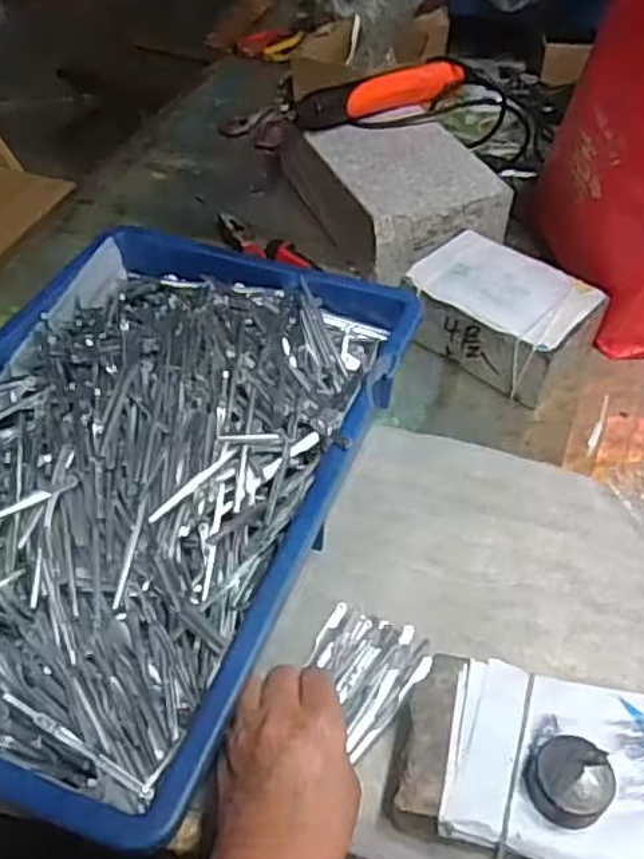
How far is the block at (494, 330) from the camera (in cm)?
65.6
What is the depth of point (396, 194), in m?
0.738
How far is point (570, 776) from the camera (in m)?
0.372
